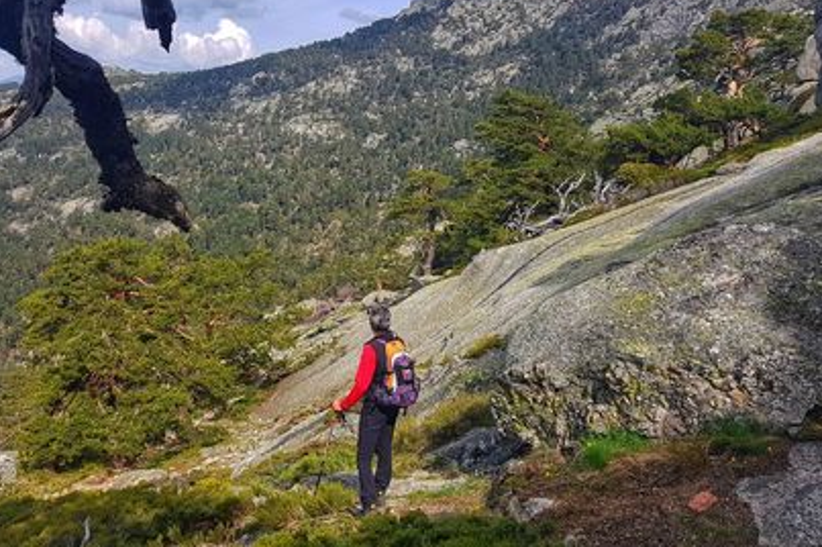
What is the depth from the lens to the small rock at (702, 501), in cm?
748.4
